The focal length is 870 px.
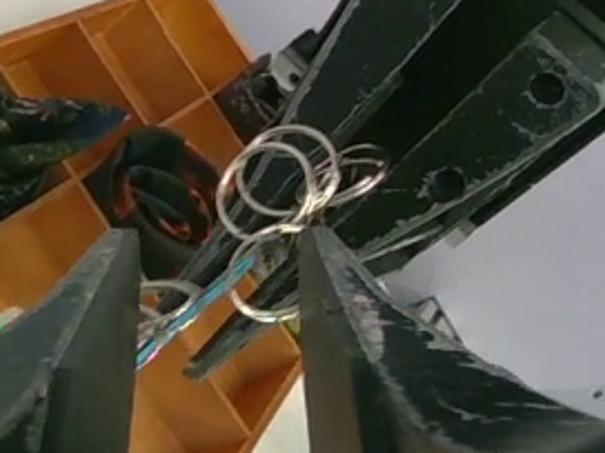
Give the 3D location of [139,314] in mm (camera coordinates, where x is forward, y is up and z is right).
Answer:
(104, -10, -20)

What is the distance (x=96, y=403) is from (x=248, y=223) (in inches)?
5.25

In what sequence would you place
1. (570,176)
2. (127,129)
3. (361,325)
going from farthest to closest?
(570,176) → (127,129) → (361,325)

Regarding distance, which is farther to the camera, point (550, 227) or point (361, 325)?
point (550, 227)

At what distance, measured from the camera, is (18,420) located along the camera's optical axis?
0.239 ft

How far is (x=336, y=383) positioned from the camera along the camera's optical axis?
8.6cm

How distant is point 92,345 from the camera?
9.5 cm

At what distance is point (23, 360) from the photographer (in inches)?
3.56

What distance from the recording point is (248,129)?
0.59 m

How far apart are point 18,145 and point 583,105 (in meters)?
0.28

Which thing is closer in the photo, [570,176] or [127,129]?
[127,129]

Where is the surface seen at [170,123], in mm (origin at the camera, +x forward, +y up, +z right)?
(541, 66, -84)

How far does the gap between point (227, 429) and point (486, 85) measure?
0.32m

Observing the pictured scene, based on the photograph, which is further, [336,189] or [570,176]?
[570,176]

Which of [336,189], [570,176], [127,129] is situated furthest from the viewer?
[570,176]

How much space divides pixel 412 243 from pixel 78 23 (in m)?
0.35

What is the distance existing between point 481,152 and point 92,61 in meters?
0.36

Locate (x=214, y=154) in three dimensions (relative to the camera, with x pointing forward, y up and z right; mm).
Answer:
(587, 50, -60)

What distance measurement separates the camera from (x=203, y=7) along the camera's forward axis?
651 millimetres

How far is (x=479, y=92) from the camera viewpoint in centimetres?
19.6

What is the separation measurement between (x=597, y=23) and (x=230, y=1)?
2.182 ft

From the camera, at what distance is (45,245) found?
0.47 m

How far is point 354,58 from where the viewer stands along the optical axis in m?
0.20
